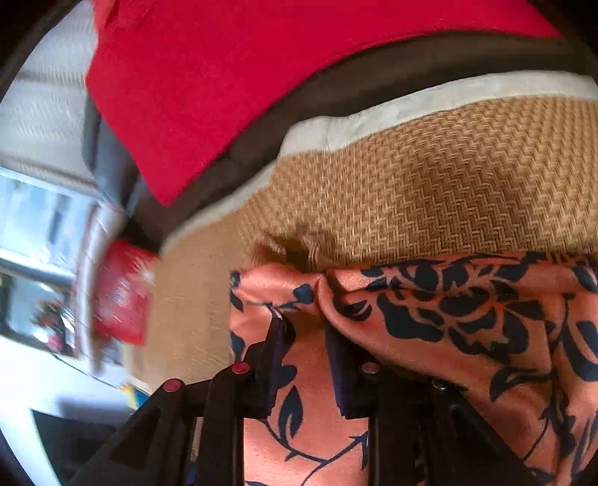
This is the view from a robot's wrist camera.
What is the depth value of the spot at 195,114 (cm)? 28 centimetres
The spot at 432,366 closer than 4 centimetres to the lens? No
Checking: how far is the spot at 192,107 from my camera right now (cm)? 27 centimetres
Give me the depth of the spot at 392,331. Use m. 0.08 metres
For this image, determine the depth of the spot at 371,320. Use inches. 4 inches
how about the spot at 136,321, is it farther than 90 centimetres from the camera No
